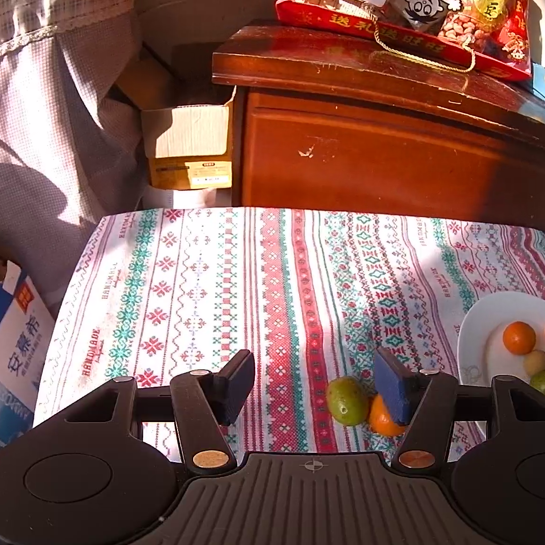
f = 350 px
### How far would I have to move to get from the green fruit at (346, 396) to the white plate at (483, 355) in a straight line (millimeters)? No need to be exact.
It's about 137 millimetres.

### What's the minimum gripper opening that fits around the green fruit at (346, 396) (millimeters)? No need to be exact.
About 27 millimetres across.

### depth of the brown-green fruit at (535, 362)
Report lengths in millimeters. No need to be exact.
About 261 millimetres from the camera.

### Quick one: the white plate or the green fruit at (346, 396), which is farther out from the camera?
It's the white plate.

